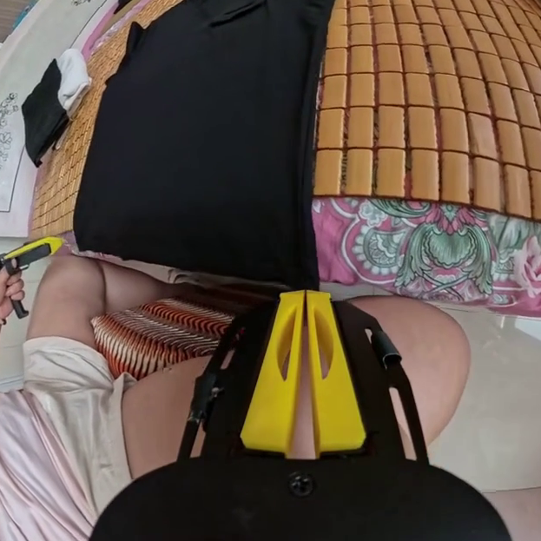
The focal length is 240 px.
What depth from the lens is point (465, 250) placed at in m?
0.146

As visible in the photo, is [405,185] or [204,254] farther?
[204,254]

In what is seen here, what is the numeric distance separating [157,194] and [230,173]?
0.116 m

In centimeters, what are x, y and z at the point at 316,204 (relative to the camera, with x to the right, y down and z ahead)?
(3.7, -5.5, 19.6)

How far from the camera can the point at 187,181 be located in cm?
25.9

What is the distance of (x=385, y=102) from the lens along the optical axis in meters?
0.164

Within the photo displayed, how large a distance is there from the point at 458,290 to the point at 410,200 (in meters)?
0.087

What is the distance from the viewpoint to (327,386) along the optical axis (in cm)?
6.7

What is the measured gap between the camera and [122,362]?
32.0 cm

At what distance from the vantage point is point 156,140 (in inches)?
11.60

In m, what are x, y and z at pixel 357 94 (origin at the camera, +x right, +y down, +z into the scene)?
(0.071, -0.158, 0.176)

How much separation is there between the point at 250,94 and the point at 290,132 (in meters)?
0.079

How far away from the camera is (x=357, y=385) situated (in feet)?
0.216

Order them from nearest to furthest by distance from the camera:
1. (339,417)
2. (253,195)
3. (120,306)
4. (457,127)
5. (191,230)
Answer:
(339,417) → (457,127) → (253,195) → (191,230) → (120,306)

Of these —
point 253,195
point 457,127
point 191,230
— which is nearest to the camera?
point 457,127

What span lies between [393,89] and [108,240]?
0.447 metres

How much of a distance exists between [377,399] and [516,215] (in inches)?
7.03

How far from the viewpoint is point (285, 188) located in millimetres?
203

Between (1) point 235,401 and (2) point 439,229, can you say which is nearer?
(1) point 235,401

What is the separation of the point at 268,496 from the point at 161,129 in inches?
14.95

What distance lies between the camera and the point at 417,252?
167 millimetres

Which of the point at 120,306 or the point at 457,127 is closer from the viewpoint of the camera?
the point at 457,127

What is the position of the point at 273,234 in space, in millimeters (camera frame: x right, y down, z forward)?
(2, -32, 218)
